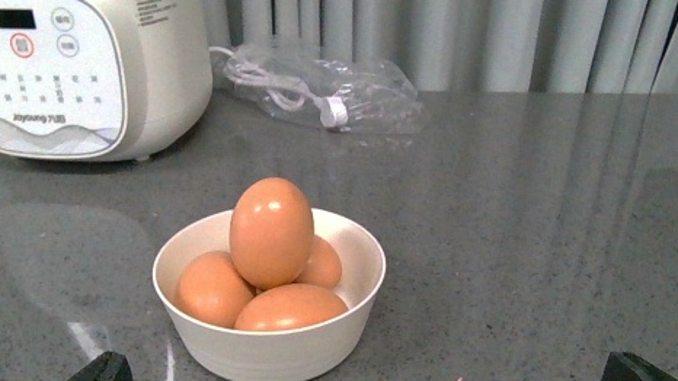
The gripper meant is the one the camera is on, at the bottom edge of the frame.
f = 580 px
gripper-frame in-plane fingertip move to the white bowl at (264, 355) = Left 2.8 cm, down 10.5 cm
